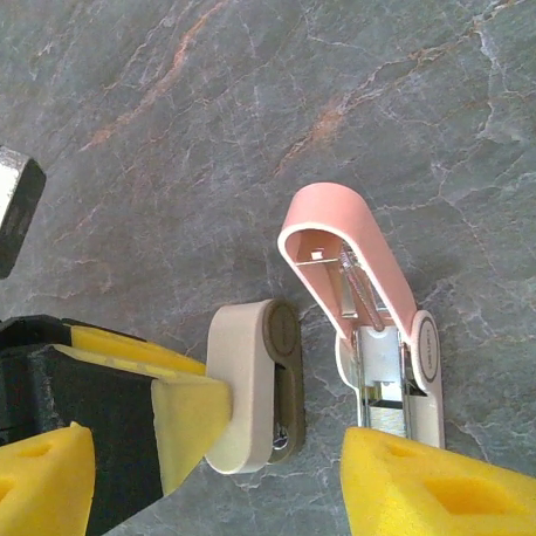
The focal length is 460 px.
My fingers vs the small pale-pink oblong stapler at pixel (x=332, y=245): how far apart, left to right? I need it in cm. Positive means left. -3.0
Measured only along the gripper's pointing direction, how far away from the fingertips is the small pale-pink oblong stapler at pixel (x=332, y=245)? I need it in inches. 1.6
